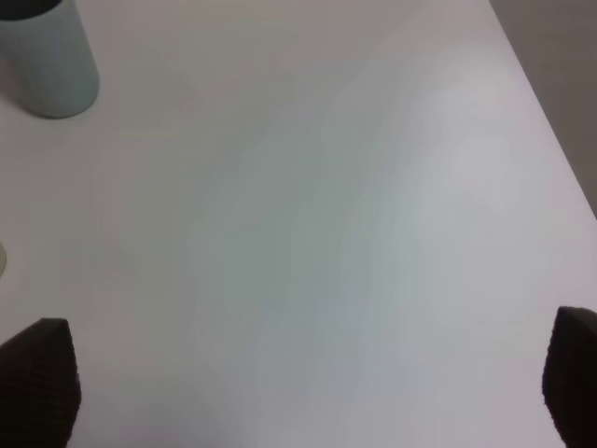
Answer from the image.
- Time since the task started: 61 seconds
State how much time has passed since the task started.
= 61 seconds
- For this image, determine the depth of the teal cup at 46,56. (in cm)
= 41.4
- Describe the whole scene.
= A mostly empty, pale tabletop fills the view, with a grey-teal cup near the top left corner and a sliver of something pale at the left edge. Two black gripper fingers show at the lower left and right, and a brownish-grey area lies beyond the table at the upper right.
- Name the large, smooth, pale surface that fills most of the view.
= A table
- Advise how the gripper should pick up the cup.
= Grip its sides gently, keeping it upright.
